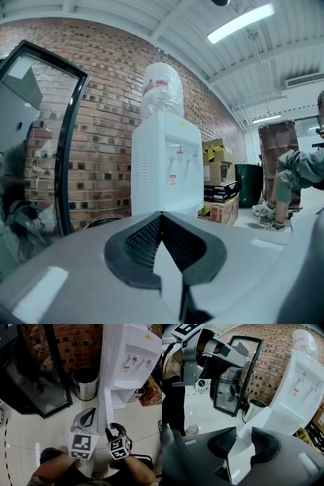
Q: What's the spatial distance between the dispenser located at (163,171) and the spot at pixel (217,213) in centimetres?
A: 65.8
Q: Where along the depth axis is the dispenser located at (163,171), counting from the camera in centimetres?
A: 36.4
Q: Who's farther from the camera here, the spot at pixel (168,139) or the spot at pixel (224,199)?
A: spot at pixel (224,199)
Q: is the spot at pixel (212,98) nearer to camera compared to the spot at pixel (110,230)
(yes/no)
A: No
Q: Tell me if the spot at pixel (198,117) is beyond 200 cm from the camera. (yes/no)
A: No
